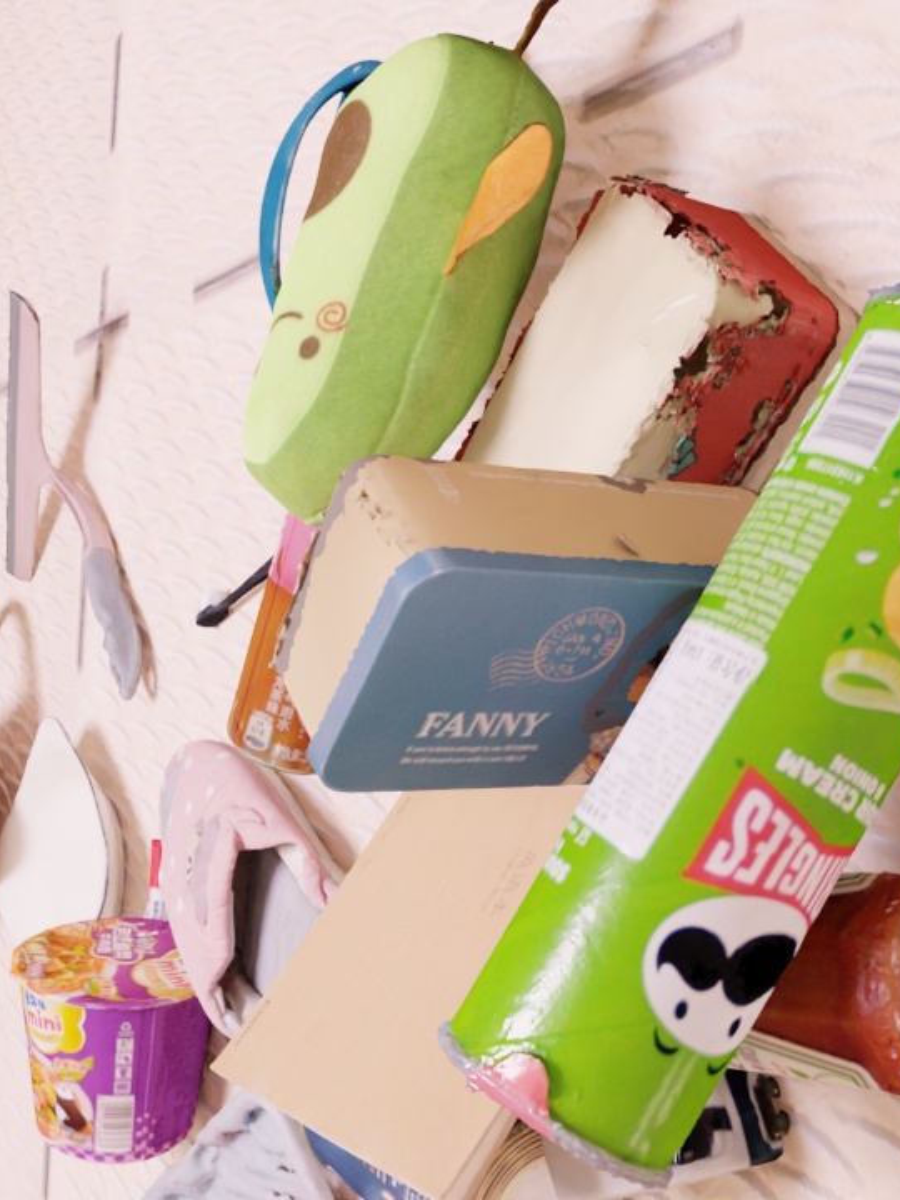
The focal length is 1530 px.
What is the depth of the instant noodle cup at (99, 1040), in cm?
80.7
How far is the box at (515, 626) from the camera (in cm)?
46.4
